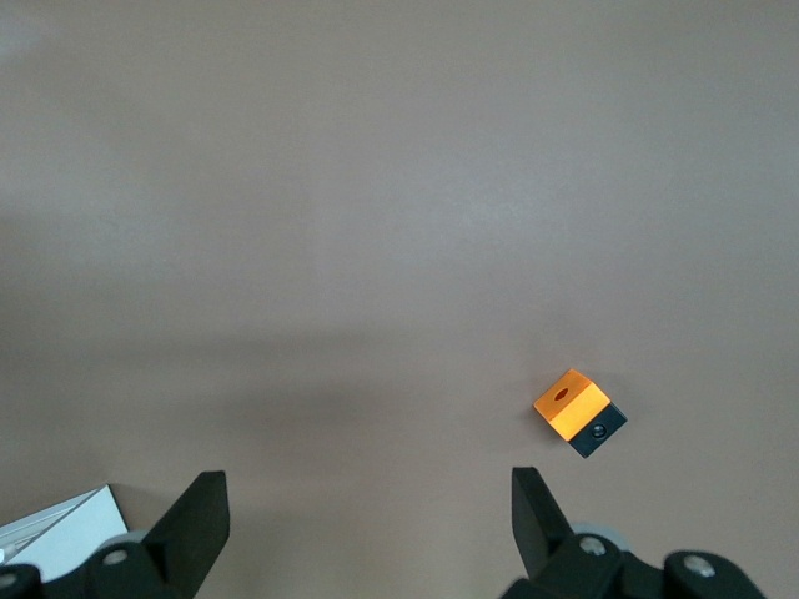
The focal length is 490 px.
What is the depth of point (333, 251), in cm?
62.6
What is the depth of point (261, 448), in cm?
65.2
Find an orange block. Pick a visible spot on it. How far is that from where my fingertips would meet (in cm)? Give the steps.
Where the fingertips would meet: at (370, 477), depth ≈ 16.4 cm
Orange block: at (572, 402), depth ≈ 57.2 cm
Forward = object depth − fingertip depth = 57.2 − 16.4 = 40.8 cm
Right of the fingertips ≈ 21.2 cm
Down from the fingertips ≈ 6.0 cm
Distance = √(forward² + right² + down²) = √(40.8² + 21.2² + 6.0²) = 46.4 cm
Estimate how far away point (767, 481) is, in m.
0.655
